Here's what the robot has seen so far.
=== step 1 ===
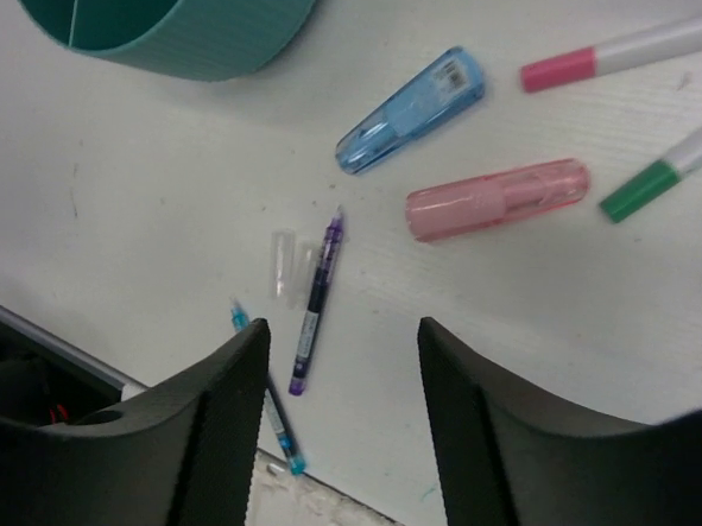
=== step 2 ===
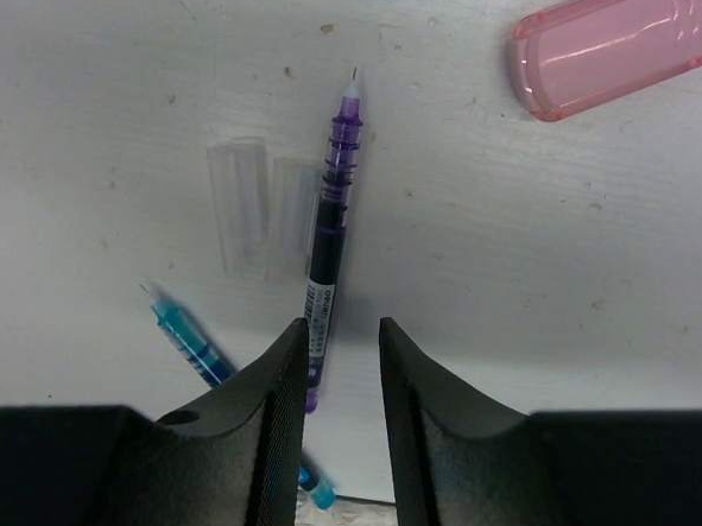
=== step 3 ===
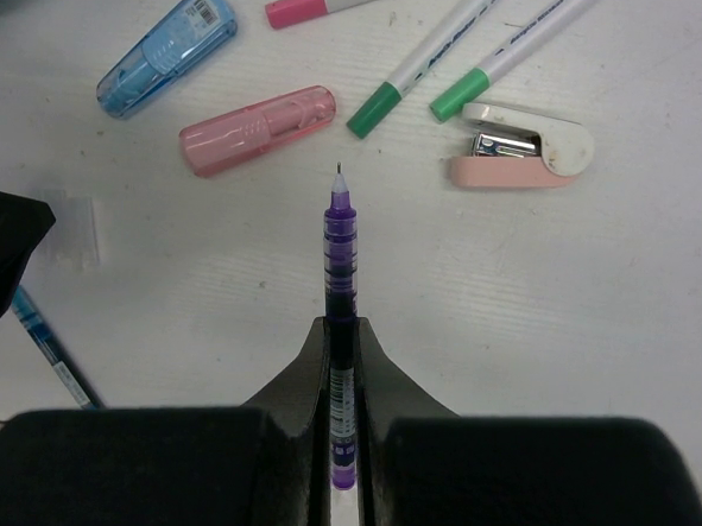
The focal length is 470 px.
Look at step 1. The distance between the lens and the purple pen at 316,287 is 276 millimeters.
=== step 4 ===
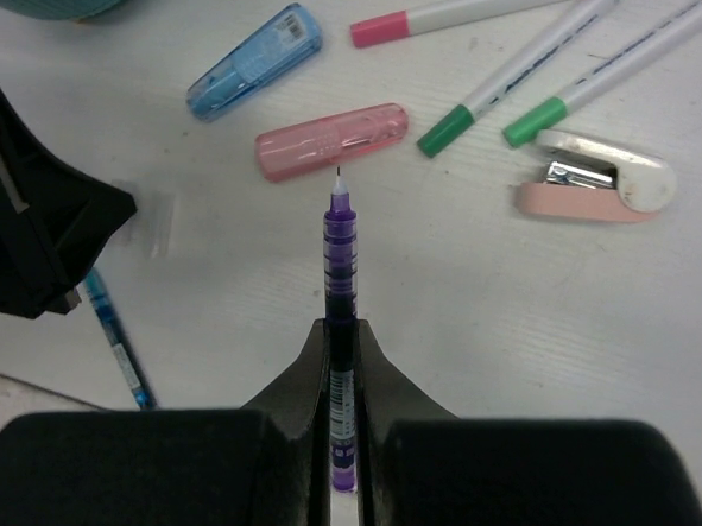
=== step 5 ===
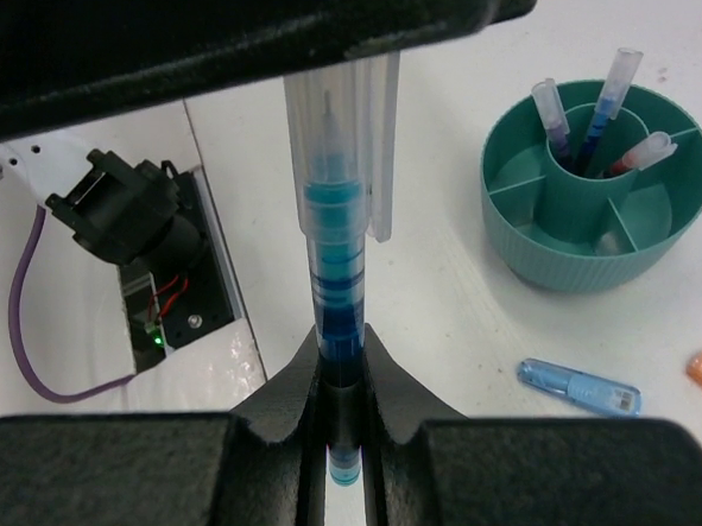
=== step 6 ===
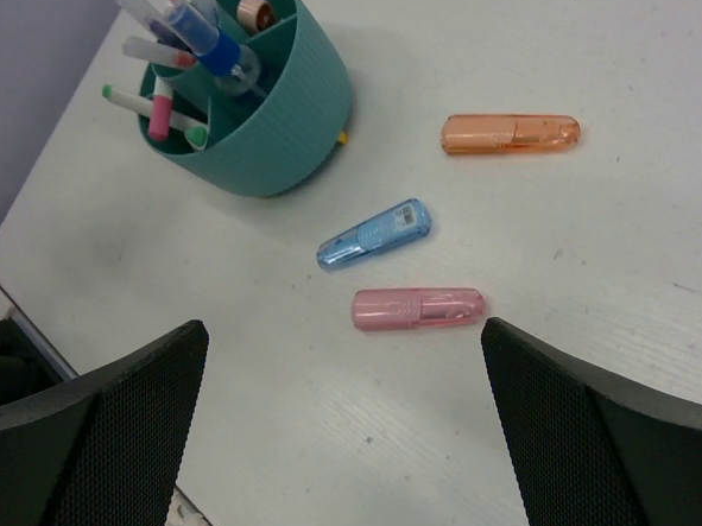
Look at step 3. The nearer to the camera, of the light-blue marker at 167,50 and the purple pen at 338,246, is the purple pen.
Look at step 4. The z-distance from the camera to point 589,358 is 255 millimeters.
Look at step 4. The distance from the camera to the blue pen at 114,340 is 293 millimeters.
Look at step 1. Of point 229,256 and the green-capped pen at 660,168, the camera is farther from point 229,256.
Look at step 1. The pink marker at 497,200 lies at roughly 220 millimeters from the camera.
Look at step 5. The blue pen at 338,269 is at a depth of 85 millimeters.
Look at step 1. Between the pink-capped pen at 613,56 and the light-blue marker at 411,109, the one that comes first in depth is the pink-capped pen.
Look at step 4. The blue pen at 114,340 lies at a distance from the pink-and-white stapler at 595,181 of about 290 millimeters.
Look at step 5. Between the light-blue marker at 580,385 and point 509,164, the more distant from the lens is point 509,164.
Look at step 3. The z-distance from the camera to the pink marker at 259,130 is 243 millimeters.
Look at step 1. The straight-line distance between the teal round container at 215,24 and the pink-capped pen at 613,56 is 172 millimeters.
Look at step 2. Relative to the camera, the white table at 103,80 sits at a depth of 135 millimeters.
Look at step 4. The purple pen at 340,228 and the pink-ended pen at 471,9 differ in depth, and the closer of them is the purple pen.
